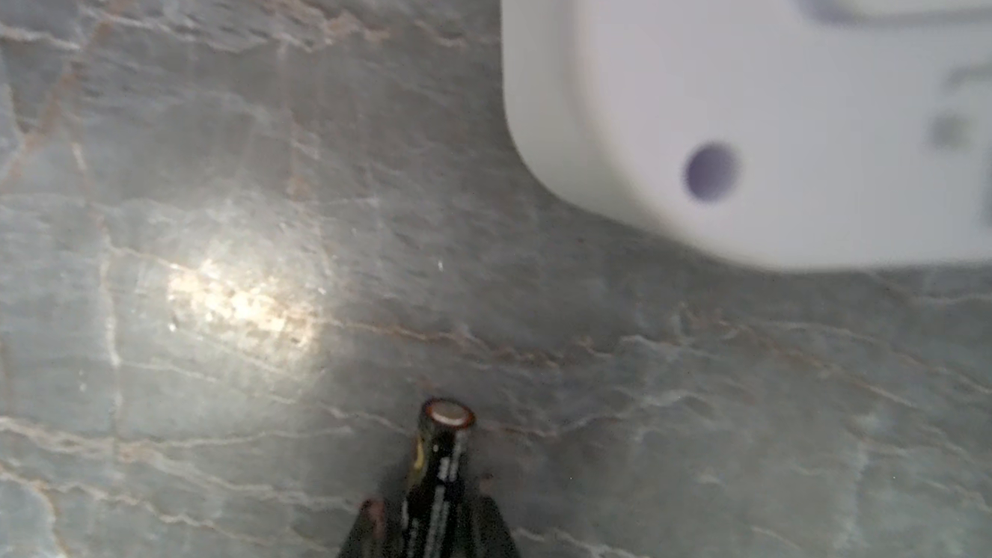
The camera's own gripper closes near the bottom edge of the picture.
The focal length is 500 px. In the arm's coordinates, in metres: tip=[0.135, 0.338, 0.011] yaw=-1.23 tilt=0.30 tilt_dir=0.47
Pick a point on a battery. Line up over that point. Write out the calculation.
Battery: at (432, 527)
Where the gripper would land: (426, 532)
Error right in the image ≈ 0.000 m
Error up in the image ≈ 0.004 m
Image right, in the arm's axes = (cos(yaw), sin(yaw)) = (cos(-1.23), sin(-1.23)) = (0.334, -0.942)
Image up, in the arm's axes = (-sin(yaw), cos(yaw)) = (0.942, 0.334)
Move = error right × image right + error up × image up = 0.000 × (0.334, -0.942) + 0.004 × (0.942, 0.334) = (0.004, 0.001) m
Target = tip + move = (0.135, 0.338) + (0.004, 0.001) = (0.139, 0.339) m
Length of the move = √(0.004² + 0.001²) = 0.004 m
Already lined up (within 0.02 m)? 0.004 < 0.02, so yes
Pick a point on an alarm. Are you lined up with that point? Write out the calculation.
Alarm: at (828, 65)
Where the gripper would land: (426, 532)
Error right in the image ≈ 0.031 m
Error up in the image ≈ 0.072 m
Image right, in the arm's axes = (cos(yaw), sin(yaw)) = (cos(-1.23), sin(-1.23)) = (0.334, -0.942)
Image up, in the arm's axes = (-sin(yaw), cos(yaw)) = (0.942, 0.334)
Move = error right × image right + error up × image up = 0.031 × (0.334, -0.942) + 0.072 × (0.942, 0.334) = (0.078, -0.005) m
Target = tip + move = (0.135, 0.338) + (0.078, -0.005) = (0.213, 0.333) m
Length of the move = √(0.078² + (-0.005)²) = 0.078 m
Lined up (within 0.02 m)? 0.078 ≥ 0.02, so no
